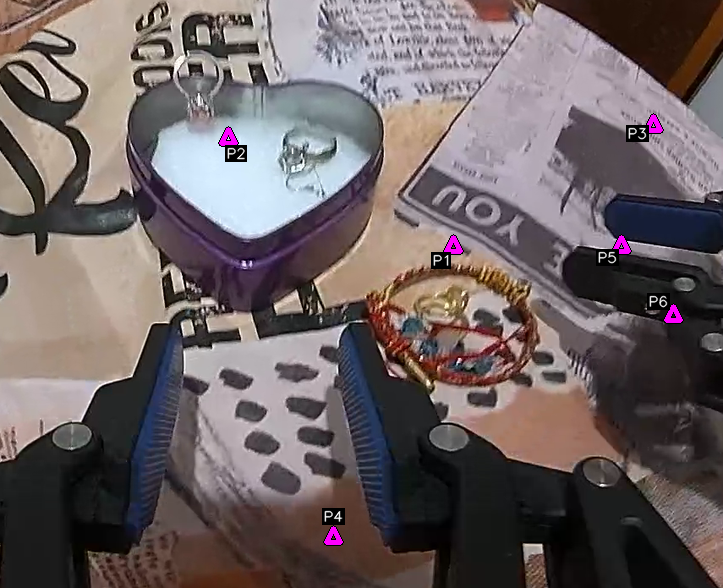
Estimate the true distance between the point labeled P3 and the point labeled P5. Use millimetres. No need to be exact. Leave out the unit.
127

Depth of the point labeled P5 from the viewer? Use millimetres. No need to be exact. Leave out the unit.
225

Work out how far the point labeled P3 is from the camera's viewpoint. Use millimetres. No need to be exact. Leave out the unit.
290

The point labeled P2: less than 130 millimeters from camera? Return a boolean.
False

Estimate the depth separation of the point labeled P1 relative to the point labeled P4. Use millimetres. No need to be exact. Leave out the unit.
81

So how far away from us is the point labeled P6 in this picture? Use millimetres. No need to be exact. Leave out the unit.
139

